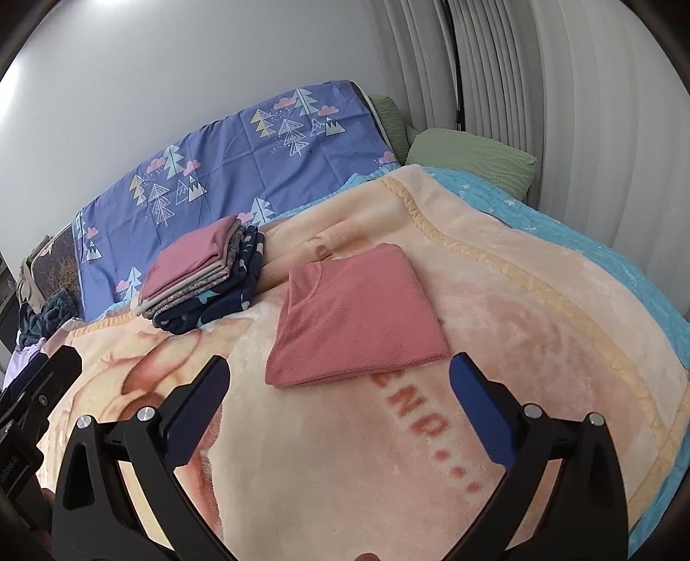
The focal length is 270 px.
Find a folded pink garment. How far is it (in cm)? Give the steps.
Pixel: (354, 319)
Endpoints: (275, 334), (427, 298)
Span in pixels = sqrt((427 - 275)**2 + (334 - 298)**2) = 156 px
Physical span ~ 19.5 cm
Depth = focal length * physical span / span in pixels = 270 * 19.5 / 156 = 33.8 cm
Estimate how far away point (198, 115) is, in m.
0.867
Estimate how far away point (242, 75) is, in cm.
86.1
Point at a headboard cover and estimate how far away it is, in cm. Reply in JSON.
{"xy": [242, 164], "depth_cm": 91.8}
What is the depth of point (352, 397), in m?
0.246
